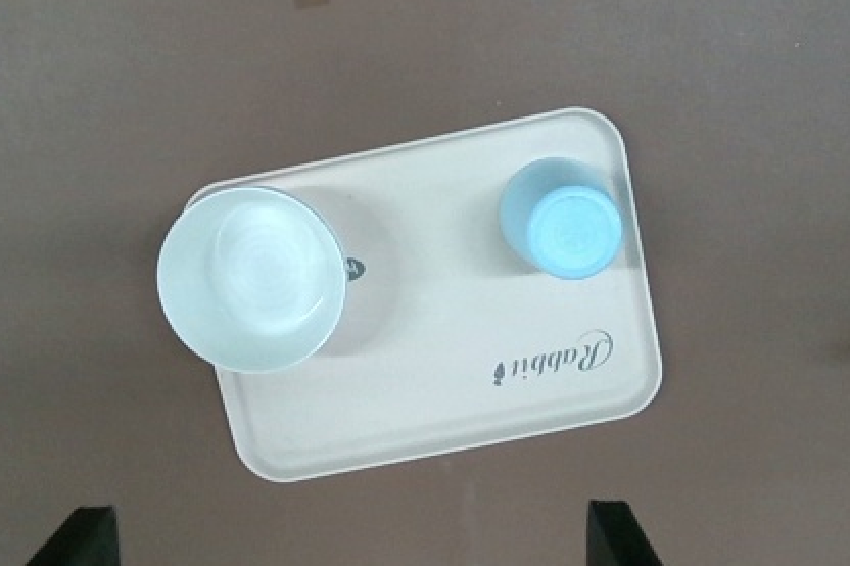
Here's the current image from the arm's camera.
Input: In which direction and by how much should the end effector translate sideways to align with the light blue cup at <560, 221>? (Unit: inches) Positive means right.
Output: 3.9
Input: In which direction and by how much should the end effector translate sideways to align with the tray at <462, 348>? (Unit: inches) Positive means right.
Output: 1.9
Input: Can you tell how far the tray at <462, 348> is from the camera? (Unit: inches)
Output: 21.9
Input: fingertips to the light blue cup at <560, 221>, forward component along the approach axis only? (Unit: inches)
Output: 11.6
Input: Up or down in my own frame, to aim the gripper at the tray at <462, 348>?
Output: down
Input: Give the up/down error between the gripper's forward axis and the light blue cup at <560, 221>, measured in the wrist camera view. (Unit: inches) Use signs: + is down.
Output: -1.4
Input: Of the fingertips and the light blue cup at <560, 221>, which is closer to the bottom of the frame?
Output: the fingertips
